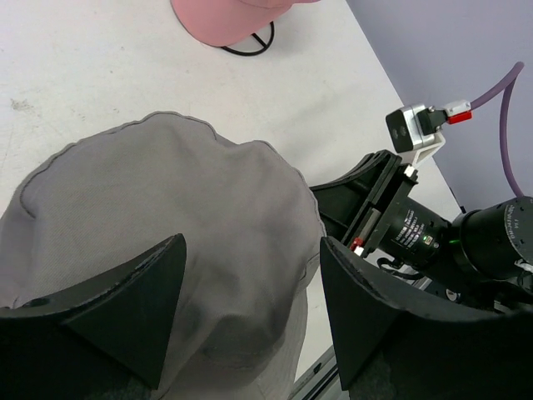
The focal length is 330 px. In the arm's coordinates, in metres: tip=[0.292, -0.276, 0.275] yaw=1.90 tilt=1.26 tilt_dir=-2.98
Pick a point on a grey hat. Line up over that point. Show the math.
Grey hat: pixel (121, 199)
Spot straight below the gripper: (236, 248)
Error right in the image ≈ -0.056 m
Error up in the image ≈ 0.017 m
Image right, in the arm's axes = (cos(yaw), sin(yaw)) = (cos(1.90), sin(1.90)) = (-0.323, 0.946)
Image up, in the arm's axes = (-sin(yaw), cos(yaw)) = (-0.946, -0.323)
Move = error right × image right + error up × image up = -0.056 × (-0.323, 0.946) + 0.017 × (-0.946, -0.323) = (0.002, -0.058) m
Goal = tip + move = (0.292, -0.276) + (0.002, -0.058) = (0.294, -0.334) m
Length of the move = √(0.002² + (-0.058)²) = 0.058 m
Lined up already (within 0.02 m)? 0.058 ≥ 0.02, so no
